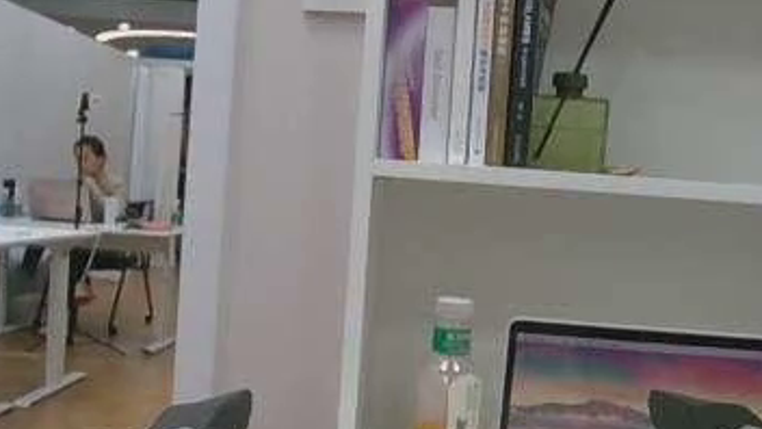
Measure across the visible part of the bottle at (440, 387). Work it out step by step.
Real size ≈ 6.0 cm
Endpoints: (418, 386), (478, 391)
Size in the image = √((478 - 418)² + (391 - 386)²) = 60 px
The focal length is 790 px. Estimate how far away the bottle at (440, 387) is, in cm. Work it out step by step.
Distance = focal length × real size / size in the image = 790 × 6.0 / 60 = 79.0 cm
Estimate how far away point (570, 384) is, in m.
0.655
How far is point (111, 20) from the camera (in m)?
5.157
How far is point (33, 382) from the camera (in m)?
3.454
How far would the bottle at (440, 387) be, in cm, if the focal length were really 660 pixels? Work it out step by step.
Distance = focal length × real size / size in the image = 660 × 6.0 / 60 = 66.0 cm
